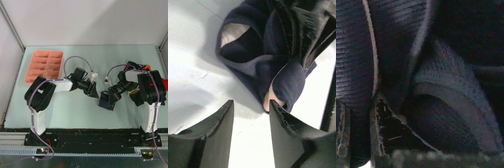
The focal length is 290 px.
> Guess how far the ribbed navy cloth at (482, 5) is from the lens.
10.2 centimetres.
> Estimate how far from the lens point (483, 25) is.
10.5 centimetres.
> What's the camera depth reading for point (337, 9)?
10.0 centimetres.
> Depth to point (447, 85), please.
9.6 centimetres.
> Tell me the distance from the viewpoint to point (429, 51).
10.5 centimetres.
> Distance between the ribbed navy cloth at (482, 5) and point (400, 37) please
3.0 centimetres.
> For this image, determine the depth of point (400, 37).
10.9 centimetres.
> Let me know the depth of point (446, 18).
11.3 centimetres.
